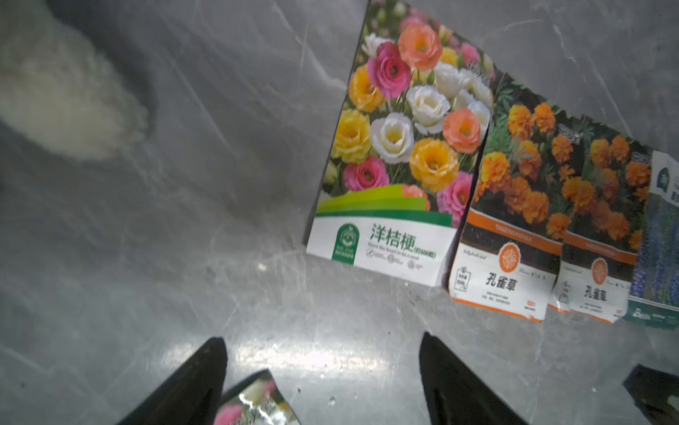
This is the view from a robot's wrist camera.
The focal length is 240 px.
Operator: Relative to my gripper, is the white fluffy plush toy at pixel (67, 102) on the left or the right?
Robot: Left.
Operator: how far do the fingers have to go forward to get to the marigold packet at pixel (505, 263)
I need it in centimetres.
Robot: 10.3cm.
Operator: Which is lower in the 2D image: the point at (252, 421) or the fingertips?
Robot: The point at (252, 421).
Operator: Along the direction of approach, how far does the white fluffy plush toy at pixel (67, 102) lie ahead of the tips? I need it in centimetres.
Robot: 5.1cm.
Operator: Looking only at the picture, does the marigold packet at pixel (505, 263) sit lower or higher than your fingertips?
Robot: Higher.
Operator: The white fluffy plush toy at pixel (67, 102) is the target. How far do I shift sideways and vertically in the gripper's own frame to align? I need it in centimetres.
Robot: 11.4cm to the left, 8.2cm up.
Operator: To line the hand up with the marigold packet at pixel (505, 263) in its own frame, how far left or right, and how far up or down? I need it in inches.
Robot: 6.1in to the right, 1.6in down.
